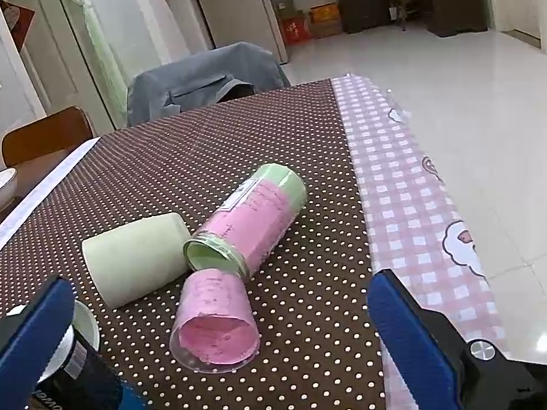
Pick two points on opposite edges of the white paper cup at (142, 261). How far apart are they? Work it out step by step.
Physical size ≈ 7.2 cm
Edges: (127, 224), (154, 290)
Size in the image = √((154 − 127)² + (290 − 224)²) = 71 px
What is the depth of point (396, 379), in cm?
20.5
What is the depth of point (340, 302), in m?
0.282
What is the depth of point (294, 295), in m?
0.314
